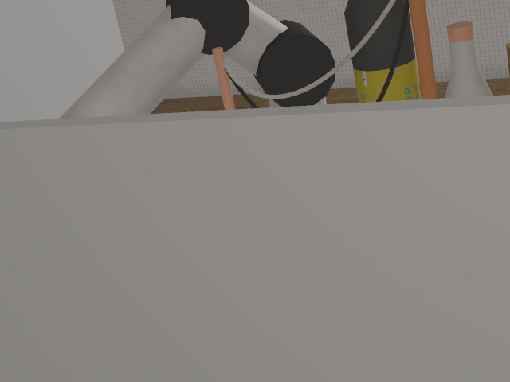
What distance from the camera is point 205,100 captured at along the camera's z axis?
79.02 inches

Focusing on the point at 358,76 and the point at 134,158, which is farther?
the point at 358,76

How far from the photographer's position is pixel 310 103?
4.619 ft

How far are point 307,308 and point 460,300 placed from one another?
0.12 metres

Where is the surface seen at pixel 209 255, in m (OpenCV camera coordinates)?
(-0.036, 0.052, 0.801)

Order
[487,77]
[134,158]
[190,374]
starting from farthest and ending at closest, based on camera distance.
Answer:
[487,77]
[190,374]
[134,158]

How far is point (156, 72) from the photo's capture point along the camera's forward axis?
1.31 meters

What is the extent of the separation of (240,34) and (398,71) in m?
0.22

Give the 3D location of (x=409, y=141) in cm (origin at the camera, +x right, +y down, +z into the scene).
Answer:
(10.6, -3.4, 68.5)

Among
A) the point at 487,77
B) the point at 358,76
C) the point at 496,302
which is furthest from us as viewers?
the point at 487,77

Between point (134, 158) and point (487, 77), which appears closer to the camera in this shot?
point (134, 158)

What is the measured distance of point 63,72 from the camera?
477.9cm

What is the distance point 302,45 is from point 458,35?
26.5cm

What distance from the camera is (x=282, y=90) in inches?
54.95

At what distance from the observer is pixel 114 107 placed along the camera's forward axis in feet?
4.19

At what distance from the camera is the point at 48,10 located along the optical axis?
467.4 centimetres

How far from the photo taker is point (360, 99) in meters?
1.41

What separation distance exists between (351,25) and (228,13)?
16.9 cm

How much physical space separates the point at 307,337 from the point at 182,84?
1.31 metres

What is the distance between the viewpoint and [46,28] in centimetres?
470.9

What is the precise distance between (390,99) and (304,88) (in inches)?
12.53

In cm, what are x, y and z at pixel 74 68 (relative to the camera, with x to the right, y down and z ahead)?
(-86.0, -58.3, 476.1)

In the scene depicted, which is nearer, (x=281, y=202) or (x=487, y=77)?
(x=281, y=202)
